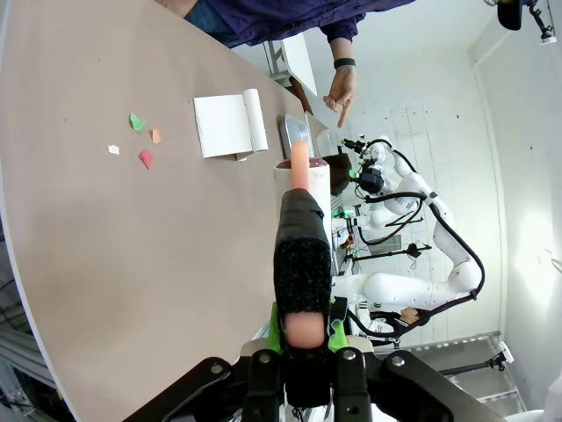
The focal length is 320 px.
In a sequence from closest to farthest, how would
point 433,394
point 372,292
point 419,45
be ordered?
point 433,394, point 372,292, point 419,45

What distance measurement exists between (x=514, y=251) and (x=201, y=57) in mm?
3755

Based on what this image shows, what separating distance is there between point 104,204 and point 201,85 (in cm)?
31.2

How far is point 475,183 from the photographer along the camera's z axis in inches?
128.75

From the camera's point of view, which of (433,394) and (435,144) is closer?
(433,394)

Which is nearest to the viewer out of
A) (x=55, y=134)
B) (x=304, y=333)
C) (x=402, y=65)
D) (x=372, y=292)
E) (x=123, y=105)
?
(x=304, y=333)

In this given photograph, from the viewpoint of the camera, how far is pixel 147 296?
13.19 inches

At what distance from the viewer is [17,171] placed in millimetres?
200

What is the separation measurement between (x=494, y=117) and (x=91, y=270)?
389.4cm

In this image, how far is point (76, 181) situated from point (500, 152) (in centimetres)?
388.0

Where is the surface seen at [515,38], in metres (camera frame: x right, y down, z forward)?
(2.125, -1.605, 1.983)

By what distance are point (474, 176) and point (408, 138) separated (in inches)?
36.24

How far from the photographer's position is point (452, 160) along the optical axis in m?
3.35

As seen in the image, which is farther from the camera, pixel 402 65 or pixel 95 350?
pixel 402 65

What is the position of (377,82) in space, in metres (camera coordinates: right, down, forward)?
(1.165, -1.617, 3.519)

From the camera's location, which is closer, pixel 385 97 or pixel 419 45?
pixel 419 45

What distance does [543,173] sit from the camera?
2137 millimetres

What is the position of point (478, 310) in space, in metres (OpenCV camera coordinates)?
(2.596, 1.251, 3.516)

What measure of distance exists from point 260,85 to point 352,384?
83.7 cm

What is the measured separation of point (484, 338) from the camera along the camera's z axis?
356.1 cm

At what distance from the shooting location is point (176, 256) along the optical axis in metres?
0.40

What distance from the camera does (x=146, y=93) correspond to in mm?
377

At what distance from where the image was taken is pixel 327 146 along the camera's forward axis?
2.87m
